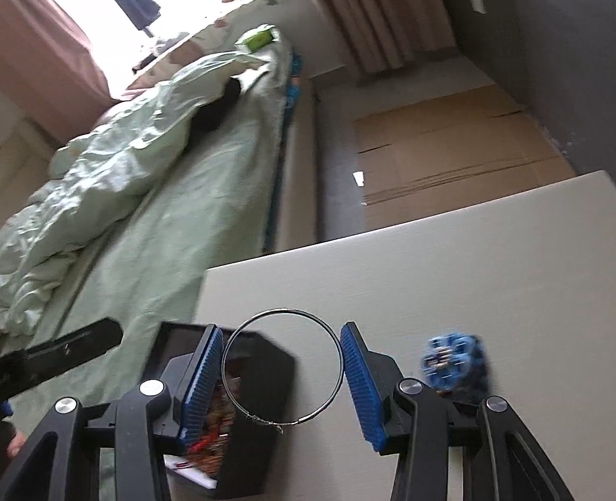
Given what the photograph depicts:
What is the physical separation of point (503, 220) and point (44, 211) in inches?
53.43

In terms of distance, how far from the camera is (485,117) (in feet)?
2.919

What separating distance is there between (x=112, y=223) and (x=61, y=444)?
2.194ft

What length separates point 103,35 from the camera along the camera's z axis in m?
1.405

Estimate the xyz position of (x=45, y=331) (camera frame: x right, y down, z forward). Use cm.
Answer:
(-61.2, 19.3, 49.1)

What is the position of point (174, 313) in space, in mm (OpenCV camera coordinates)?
(-158, 76, 329)

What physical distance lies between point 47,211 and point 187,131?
759mm

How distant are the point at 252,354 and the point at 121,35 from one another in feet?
8.968

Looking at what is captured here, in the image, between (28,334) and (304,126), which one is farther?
(304,126)

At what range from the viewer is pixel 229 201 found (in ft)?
1.476

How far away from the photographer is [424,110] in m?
1.057

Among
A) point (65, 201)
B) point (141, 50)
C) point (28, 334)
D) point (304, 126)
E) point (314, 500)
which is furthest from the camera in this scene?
point (141, 50)

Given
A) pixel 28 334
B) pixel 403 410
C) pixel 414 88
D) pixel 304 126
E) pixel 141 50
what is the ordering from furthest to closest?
pixel 141 50
pixel 414 88
pixel 304 126
pixel 28 334
pixel 403 410

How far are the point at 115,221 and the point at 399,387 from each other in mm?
691

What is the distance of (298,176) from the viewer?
773 mm

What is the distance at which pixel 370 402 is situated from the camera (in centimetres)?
7.5

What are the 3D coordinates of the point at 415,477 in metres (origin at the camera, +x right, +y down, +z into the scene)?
(0.023, 0.045, 0.045)

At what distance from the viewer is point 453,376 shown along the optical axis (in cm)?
15.6

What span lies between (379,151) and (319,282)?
0.904 m

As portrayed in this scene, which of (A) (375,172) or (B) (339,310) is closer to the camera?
(B) (339,310)

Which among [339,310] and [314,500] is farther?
[339,310]

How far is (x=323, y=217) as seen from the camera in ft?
3.197

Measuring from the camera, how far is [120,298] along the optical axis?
396 mm
